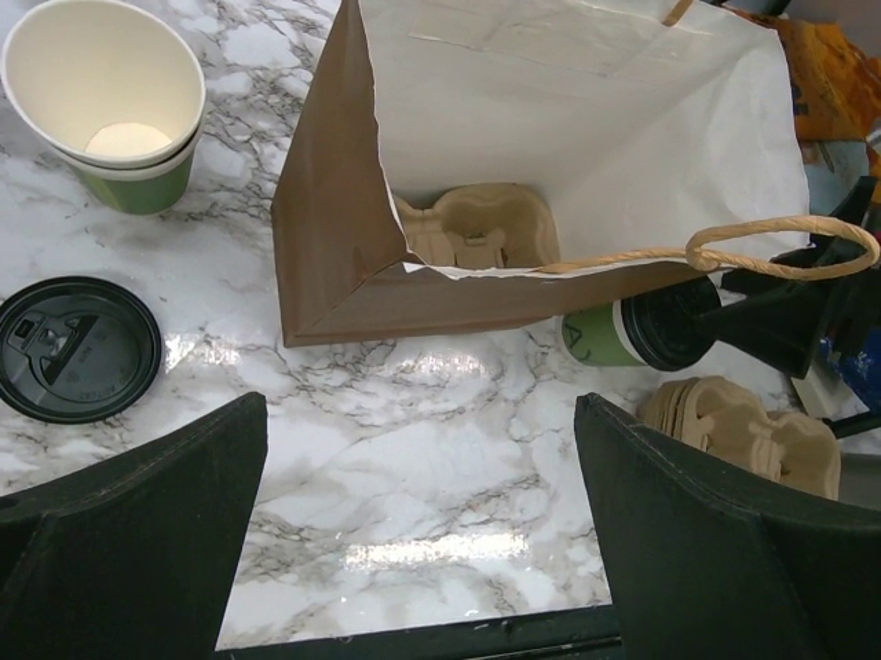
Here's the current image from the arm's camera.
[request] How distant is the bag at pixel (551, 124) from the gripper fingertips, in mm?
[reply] Roughly 250 mm.
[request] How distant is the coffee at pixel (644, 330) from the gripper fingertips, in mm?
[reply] Roughly 296 mm.
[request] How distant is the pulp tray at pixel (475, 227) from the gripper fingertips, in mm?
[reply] Roughly 315 mm.
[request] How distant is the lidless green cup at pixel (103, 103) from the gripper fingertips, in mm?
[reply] Roughly 327 mm.
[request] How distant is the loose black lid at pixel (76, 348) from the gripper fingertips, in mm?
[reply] Roughly 297 mm.
